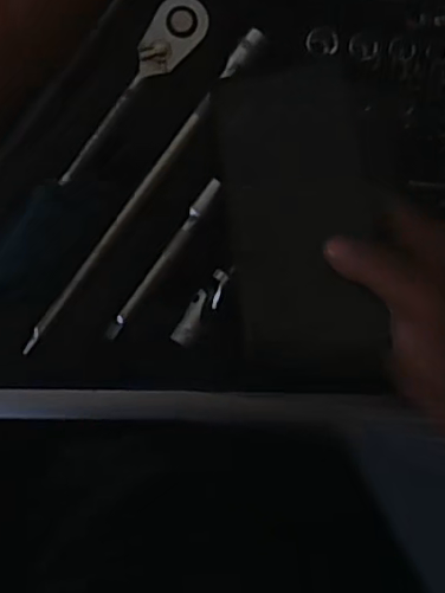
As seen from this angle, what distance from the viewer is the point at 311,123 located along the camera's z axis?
40.6 cm

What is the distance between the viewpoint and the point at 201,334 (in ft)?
1.44

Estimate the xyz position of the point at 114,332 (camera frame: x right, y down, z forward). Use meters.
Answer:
(-0.069, 0.022, 0.435)

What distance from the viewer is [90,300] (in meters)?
0.43

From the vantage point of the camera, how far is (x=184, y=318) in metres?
0.44

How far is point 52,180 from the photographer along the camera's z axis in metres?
0.42

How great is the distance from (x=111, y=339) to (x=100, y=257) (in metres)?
0.05

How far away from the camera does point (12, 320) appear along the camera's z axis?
42.0 centimetres

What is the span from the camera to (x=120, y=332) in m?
0.43

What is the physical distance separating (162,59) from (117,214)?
0.331 feet

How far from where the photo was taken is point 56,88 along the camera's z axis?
0.41 m

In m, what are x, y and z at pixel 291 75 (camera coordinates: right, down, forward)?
(0.041, -0.131, 0.405)

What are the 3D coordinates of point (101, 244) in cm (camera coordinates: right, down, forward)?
(-7.7, -3.3, 43.1)

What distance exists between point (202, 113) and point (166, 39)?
0.05 metres

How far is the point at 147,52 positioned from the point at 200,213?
0.346ft

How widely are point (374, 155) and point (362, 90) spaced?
4.6 cm

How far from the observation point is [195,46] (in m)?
0.42

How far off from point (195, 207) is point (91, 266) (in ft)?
0.25
